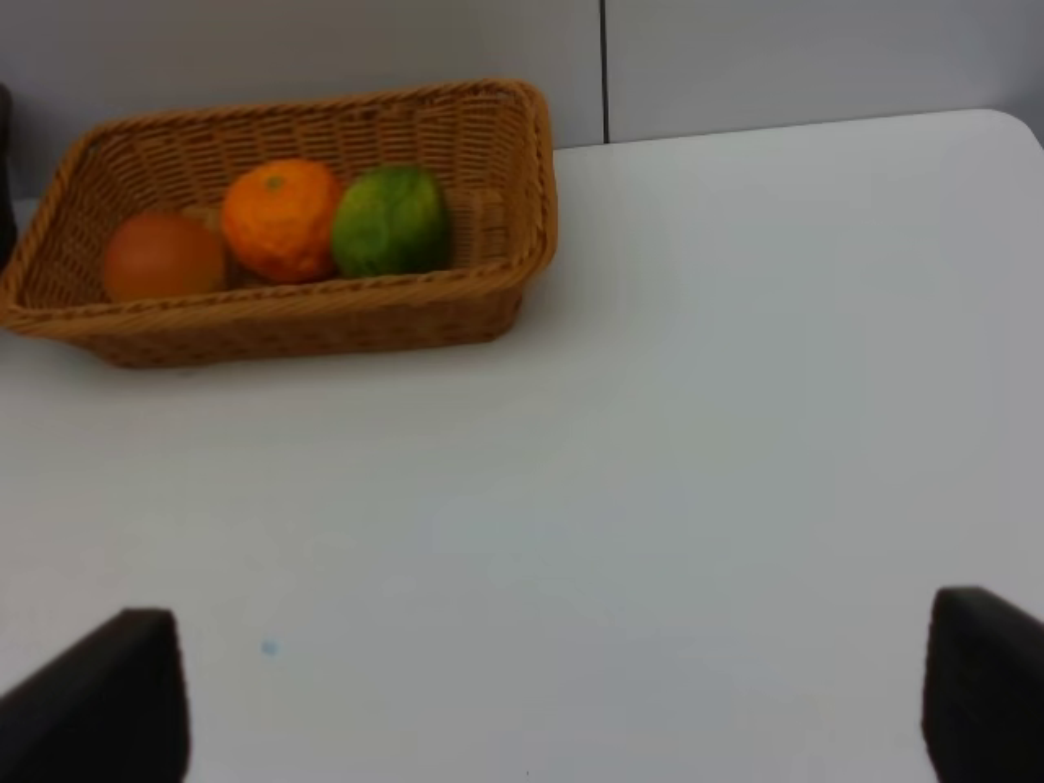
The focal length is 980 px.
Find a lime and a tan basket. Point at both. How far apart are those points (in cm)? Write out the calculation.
Lime: pixel (393, 221), depth ~ 51.9 cm
Tan basket: pixel (296, 325), depth ~ 51.2 cm
Offset in the image plane ~ 7.5 cm
Depth offset = 51.9 - 51.2 = 0.7 cm
Total distance = sqrt(offset in the image plane**2 + depth offset**2) = sqrt(7.5**2 + 0.7**2) = 7.5 cm
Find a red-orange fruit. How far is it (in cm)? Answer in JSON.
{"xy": [160, 258], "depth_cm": 52.5}
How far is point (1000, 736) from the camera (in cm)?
10.2
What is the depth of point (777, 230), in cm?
58.7
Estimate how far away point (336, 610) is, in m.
0.439
